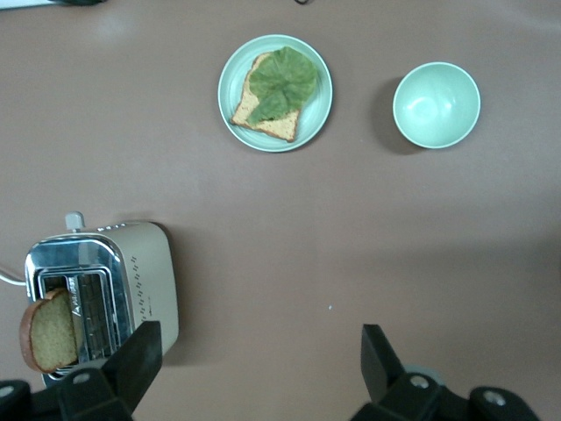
axial distance tip to the bread slice at (47, 339):
11.4 inches
sideways offset of the bread slice at (47, 339) from fingertips:
Left 12.4 inches
